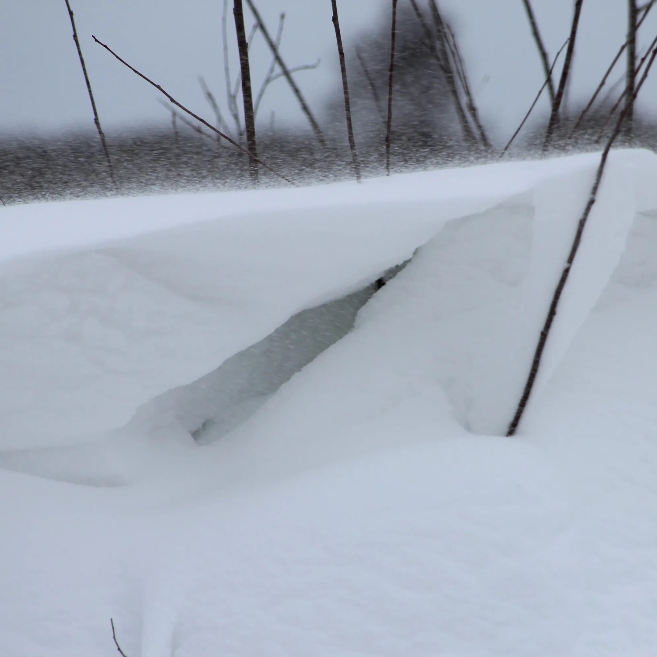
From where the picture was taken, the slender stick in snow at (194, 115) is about 48.0 inches away.
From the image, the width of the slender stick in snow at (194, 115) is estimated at 0.2 inches.
